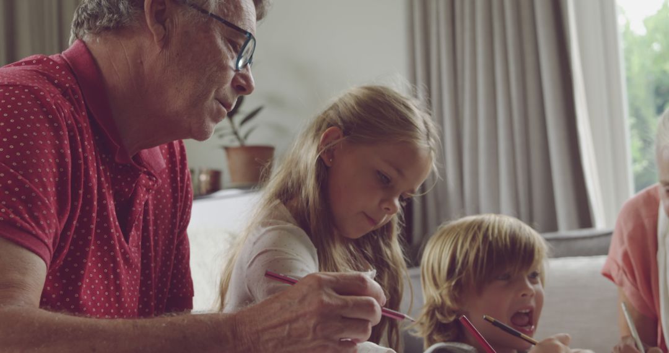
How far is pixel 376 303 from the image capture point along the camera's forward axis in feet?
2.77

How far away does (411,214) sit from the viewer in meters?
3.47

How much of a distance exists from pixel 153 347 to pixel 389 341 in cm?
77

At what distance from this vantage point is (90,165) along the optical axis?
1085 millimetres

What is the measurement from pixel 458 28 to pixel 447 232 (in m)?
1.75

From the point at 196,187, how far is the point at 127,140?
3050 millimetres

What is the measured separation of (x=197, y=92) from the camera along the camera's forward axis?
3.95 ft

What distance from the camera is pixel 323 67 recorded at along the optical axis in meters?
3.99

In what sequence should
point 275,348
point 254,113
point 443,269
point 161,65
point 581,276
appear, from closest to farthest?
1. point 275,348
2. point 161,65
3. point 443,269
4. point 581,276
5. point 254,113

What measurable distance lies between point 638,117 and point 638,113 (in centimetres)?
2

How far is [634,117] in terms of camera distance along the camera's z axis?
3.08 metres

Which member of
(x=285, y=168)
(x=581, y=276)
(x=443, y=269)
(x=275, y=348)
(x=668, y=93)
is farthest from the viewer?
(x=668, y=93)

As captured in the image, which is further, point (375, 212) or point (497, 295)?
point (497, 295)

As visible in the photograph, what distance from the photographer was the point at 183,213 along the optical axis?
1.47 m

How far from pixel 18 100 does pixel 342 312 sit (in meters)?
0.54

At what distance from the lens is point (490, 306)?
163 centimetres

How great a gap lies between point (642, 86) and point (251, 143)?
227 cm

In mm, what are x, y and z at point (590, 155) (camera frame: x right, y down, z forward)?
(1110, -93, 2967)

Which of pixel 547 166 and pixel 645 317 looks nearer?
pixel 645 317

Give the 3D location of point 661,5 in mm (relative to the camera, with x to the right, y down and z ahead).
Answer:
(1431, -749, 2986)

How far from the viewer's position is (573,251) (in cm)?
239

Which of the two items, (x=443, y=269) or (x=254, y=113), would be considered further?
(x=254, y=113)

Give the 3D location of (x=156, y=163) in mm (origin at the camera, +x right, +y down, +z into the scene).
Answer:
(-344, -26, 1320)
